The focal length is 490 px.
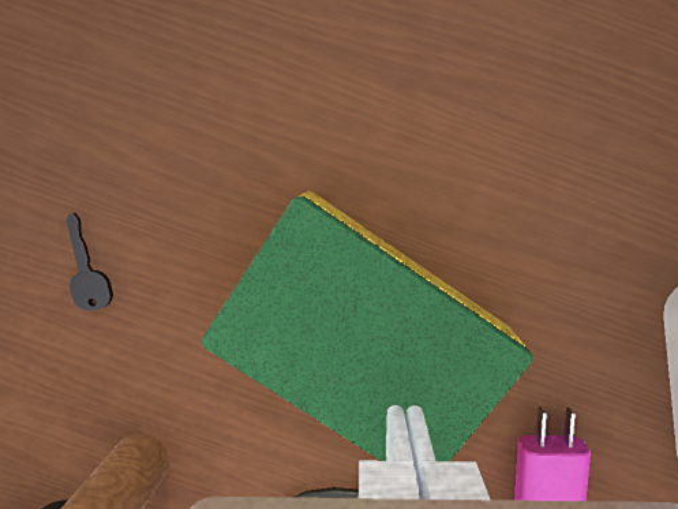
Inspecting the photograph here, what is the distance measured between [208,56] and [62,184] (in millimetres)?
88

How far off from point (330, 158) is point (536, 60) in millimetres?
94

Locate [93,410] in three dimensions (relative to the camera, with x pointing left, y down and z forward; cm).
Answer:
(12.2, 7.7, 24.4)

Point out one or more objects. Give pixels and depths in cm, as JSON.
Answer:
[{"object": "plug", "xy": [551, 464], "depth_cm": 21.7}, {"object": "key", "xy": [86, 276], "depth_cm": 22.8}, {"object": "sponge", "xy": [363, 333], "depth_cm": 19.4}]

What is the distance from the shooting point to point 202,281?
22.8cm

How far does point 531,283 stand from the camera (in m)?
0.219

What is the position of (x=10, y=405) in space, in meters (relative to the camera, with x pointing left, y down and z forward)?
(0.164, 0.076, 0.247)

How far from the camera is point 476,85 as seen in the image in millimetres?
204

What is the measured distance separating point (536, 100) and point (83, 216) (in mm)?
206

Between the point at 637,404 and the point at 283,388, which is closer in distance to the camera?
the point at 283,388

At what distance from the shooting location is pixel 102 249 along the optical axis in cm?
22.8

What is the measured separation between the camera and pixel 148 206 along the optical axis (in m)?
0.223

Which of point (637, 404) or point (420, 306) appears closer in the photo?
point (420, 306)

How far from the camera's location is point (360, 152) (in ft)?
0.697

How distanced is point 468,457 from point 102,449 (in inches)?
7.22

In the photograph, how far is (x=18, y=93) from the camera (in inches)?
8.53

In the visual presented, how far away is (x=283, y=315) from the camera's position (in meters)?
0.194
